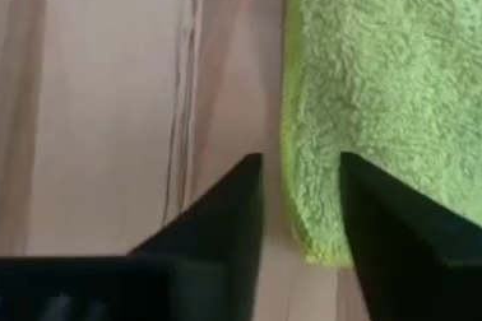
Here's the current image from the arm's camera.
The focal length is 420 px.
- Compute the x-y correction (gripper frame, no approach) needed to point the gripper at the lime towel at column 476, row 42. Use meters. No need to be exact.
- Shift 0.06 m right and 0.03 m up.
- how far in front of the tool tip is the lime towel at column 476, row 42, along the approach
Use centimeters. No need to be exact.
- Roughly 3 cm ahead of the tips.
